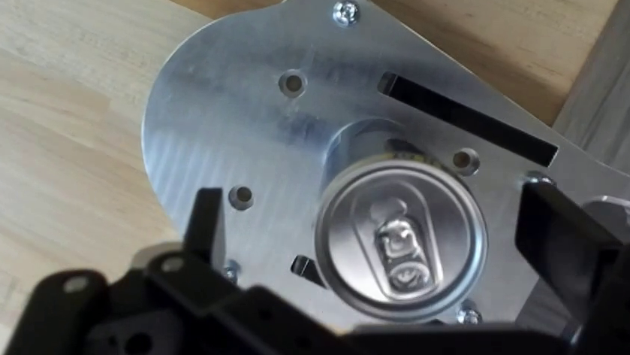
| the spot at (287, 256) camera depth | 31.1 cm. |
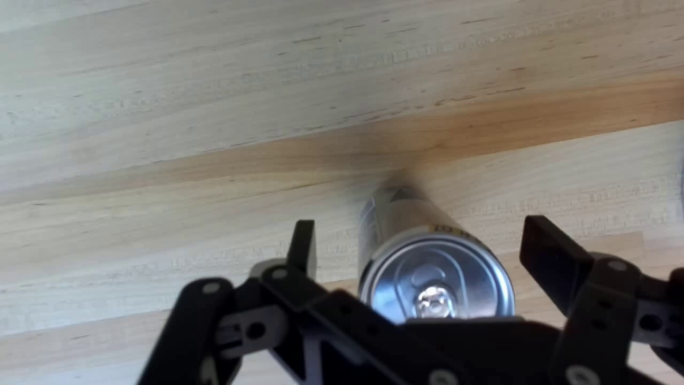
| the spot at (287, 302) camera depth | 10.3 cm. |
